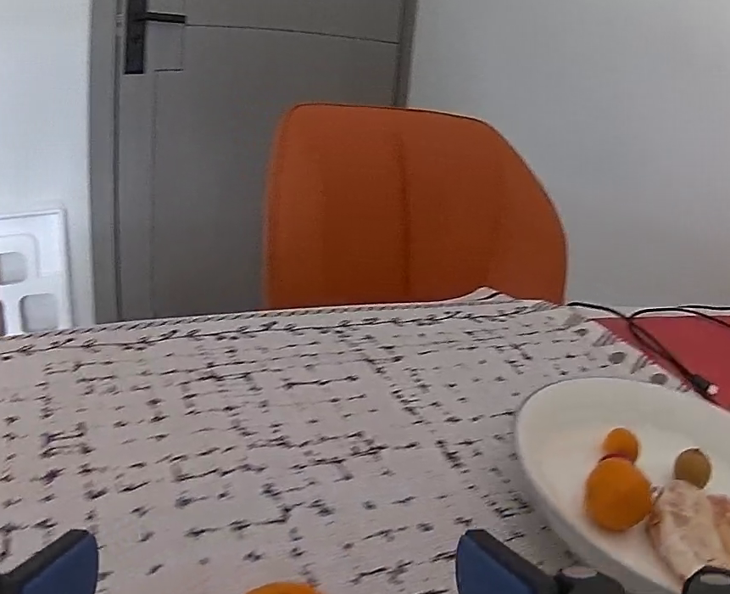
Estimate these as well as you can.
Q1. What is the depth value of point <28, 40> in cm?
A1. 131.4

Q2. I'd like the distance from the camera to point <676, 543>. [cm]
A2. 27.0

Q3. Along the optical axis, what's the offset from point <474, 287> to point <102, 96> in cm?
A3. 53.3

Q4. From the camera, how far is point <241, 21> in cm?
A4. 153.6

